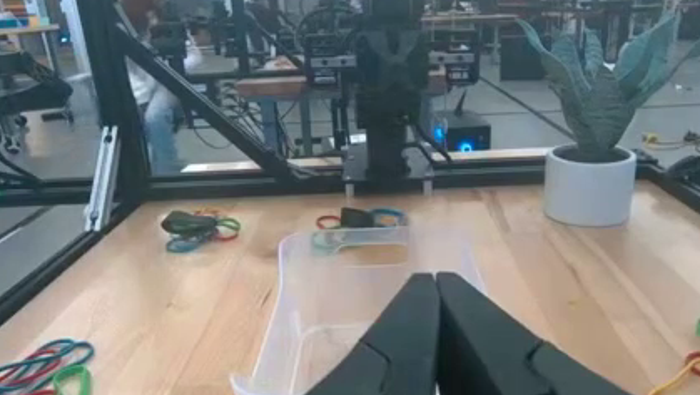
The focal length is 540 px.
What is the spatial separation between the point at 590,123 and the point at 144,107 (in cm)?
60.3

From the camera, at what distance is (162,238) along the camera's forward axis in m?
0.656

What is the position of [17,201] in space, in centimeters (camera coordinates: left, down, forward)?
(47.2, 0.7, 79.5)

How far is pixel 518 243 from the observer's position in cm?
57.9

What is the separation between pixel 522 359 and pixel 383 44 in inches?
20.75

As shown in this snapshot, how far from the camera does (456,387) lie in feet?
0.273

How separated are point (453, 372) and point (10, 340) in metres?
0.484

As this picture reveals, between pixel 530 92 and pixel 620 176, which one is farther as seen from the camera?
pixel 530 92

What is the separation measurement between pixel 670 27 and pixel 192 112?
1.980ft

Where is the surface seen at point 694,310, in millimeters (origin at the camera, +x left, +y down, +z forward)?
(-284, 93, 429)

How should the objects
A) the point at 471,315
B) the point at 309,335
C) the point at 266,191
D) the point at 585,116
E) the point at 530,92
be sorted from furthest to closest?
the point at 530,92, the point at 266,191, the point at 585,116, the point at 309,335, the point at 471,315

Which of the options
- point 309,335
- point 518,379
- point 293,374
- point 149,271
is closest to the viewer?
point 518,379

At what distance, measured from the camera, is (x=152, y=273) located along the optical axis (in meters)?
0.561

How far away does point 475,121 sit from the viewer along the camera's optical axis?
3.399m

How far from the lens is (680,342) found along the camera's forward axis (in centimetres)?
39.1

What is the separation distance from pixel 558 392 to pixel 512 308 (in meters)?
0.414

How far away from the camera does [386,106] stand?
0.726m

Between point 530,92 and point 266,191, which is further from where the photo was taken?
point 530,92

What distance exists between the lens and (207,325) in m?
0.461

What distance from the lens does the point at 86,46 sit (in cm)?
70.8

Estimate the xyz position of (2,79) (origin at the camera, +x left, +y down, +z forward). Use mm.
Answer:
(483, -163, 785)

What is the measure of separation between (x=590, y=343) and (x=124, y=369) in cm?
35.0

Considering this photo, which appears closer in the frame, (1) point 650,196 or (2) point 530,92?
(1) point 650,196
